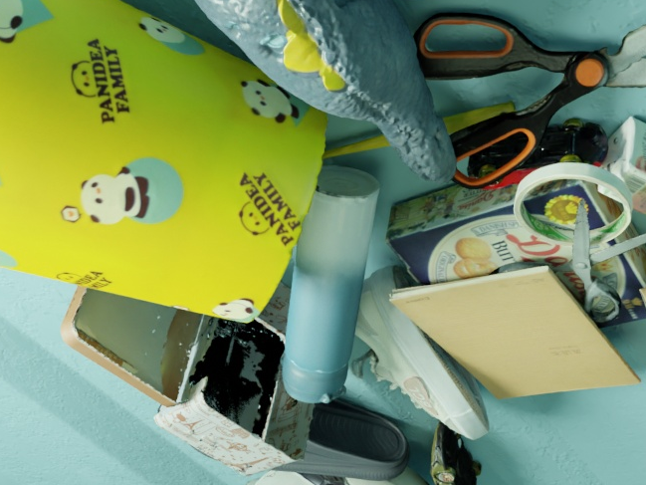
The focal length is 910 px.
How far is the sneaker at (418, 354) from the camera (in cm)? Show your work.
Edges: (370, 275), (475, 439)
Real size parallel to the image plane ≈ 19.6 cm
Size in the image = √((475 - 370)² + (439 - 275)²) = 195 px
Distance = focal length × real size / size in the image = 910 × 19.6 / 195 = 91.5 cm
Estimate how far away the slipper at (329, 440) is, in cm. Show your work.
Edges: (262, 469), (393, 478)
Real size parallel to the image plane ≈ 15.0 cm
Size in the image = √((393 - 262)² + (478 - 469)²) = 131 px
Distance = focal length × real size / size in the image = 910 × 15.0 / 131 = 104.2 cm
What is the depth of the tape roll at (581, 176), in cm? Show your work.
Edges: (513, 204), (632, 204)
Real size parallel to the image plane ≈ 8.9 cm
Size in the image = 632 - 513 = 119 px
Distance = focal length × real size / size in the image = 910 × 8.9 / 119 = 68.1 cm
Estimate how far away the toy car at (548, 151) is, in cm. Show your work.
Edges: (468, 168), (607, 135)
Real size parallel to the image plane ≈ 10.9 cm
Size in the image = √((607 - 468)² + (168 - 135)²) = 143 px
Distance = focal length × real size / size in the image = 910 × 10.9 / 143 = 69.4 cm
